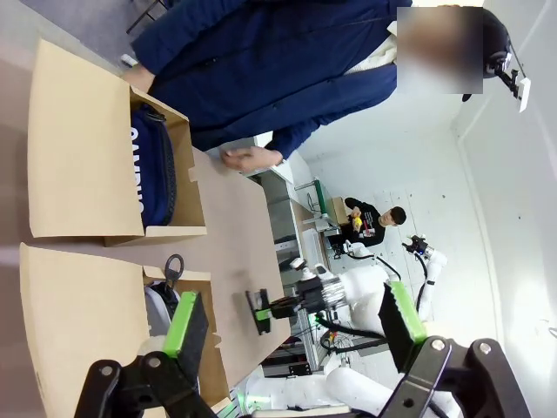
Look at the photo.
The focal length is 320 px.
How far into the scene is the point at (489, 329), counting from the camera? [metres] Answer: 2.939 m.
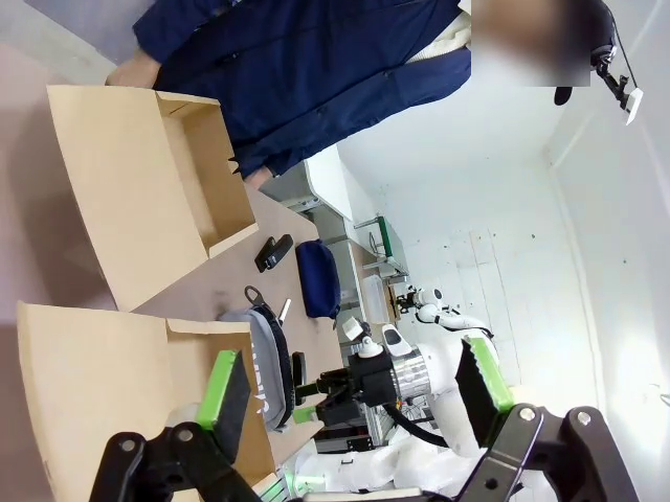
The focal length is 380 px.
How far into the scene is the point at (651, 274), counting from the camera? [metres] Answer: 2.008 m.
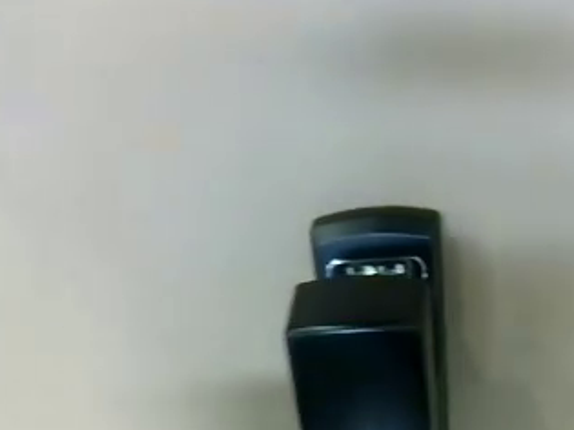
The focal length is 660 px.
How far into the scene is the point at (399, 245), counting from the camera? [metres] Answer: 0.157 m.
